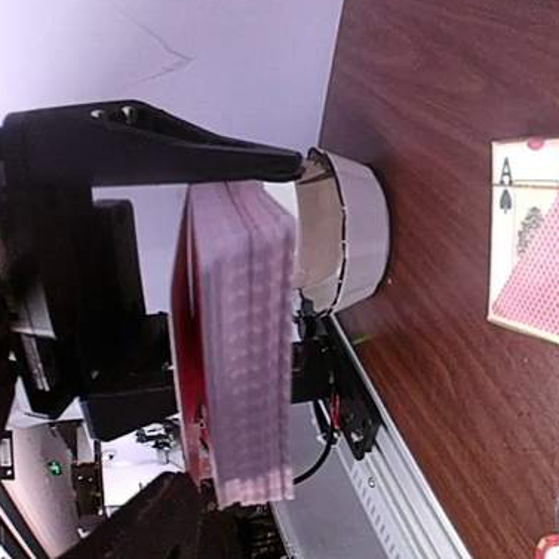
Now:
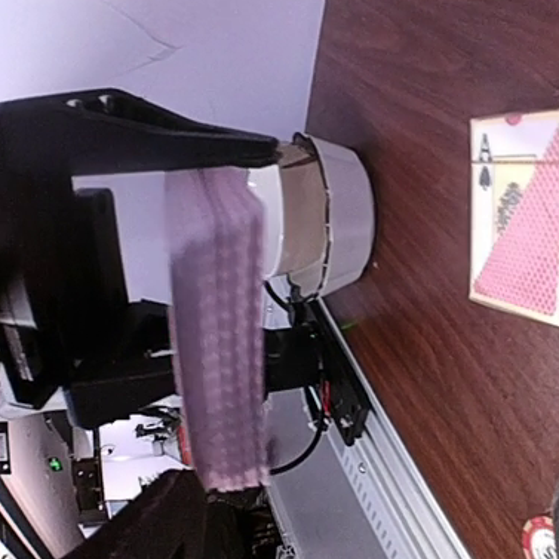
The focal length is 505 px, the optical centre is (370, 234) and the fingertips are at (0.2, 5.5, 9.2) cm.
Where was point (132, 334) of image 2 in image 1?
[150, 346]
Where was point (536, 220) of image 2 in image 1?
[556, 244]
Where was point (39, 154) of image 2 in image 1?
[60, 164]
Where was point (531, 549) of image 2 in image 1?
out of view
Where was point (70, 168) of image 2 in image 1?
[90, 178]
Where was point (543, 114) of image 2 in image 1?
out of view
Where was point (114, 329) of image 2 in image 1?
[132, 341]
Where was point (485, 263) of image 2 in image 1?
[504, 285]
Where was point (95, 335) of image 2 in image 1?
[113, 347]
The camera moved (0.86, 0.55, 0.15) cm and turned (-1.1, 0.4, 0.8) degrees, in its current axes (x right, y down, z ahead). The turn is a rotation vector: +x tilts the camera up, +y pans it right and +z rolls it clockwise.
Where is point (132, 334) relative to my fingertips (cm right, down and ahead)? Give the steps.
Match in image 1: (150, 346)
Lens distortion: too large to triangulate
Depth ≈ 16.8 cm
Right of the camera ≈ -8.7 cm
Down from the camera ≈ 3.7 cm
Offset = (right, down, depth) − fingertips = (-8.7, 3.7, 16.8) − (0.2, 5.5, 9.2) = (-8.9, -1.8, 7.6) cm
Between the fingers? no
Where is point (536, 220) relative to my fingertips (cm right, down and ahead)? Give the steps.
Match in image 1: (556, 244)
Lens distortion: too large to triangulate
Depth ≈ 20.9 cm
Right of the camera ≈ 7.1 cm
Down from the camera ≈ -0.6 cm
Offset = (right, down, depth) − fingertips = (7.1, -0.6, 20.9) − (0.2, 5.5, 9.2) = (6.9, -6.1, 11.7) cm
Between the fingers? no
